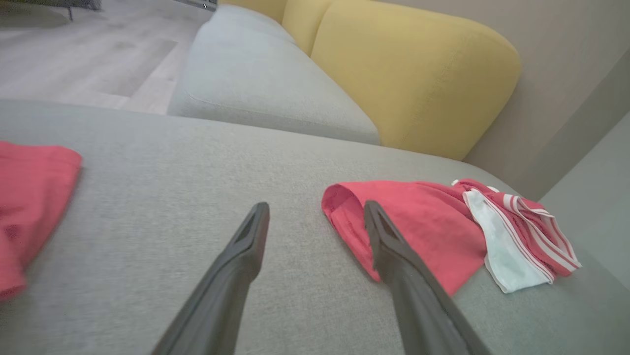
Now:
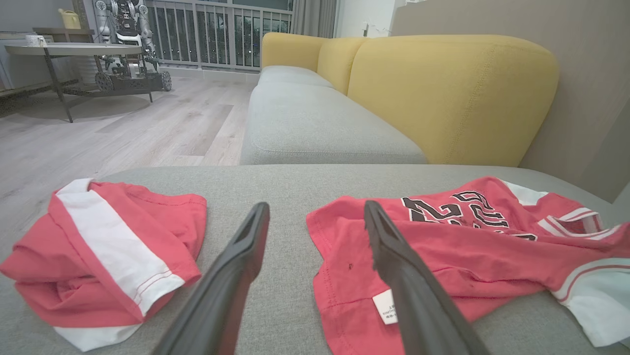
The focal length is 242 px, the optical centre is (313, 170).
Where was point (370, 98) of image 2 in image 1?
[333, 64]
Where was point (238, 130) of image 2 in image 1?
[179, 74]
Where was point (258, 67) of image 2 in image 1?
[214, 3]
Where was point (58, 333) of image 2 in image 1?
out of view
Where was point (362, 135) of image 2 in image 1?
[318, 103]
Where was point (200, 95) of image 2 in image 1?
[137, 24]
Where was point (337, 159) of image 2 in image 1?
[287, 125]
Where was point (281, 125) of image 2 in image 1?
[224, 74]
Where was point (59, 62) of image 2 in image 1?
out of view
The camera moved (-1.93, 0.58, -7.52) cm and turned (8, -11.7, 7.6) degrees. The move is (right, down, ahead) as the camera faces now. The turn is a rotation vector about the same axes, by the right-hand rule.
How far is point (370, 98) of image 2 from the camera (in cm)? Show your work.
Same point in image 1: (333, 64)
Lens distortion: small
With the camera's turn undone = (333, 64) rotated by (-8, 11.7, -7.6) degrees = (370, 95)
Shift in y = 95 − 98 = -3 px, too small to triangulate
Estimated depth ≈ 124.9 cm
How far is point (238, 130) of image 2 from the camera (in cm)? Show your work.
Same point in image 1: (179, 74)
Lens distortion: small
With the camera's turn undone = (179, 74) rotated by (-8, 11.7, -7.6) degrees = (234, 131)
Shift in x = 234 − 238 = -4 px, too small to triangulate
Estimated depth ≈ 170.2 cm
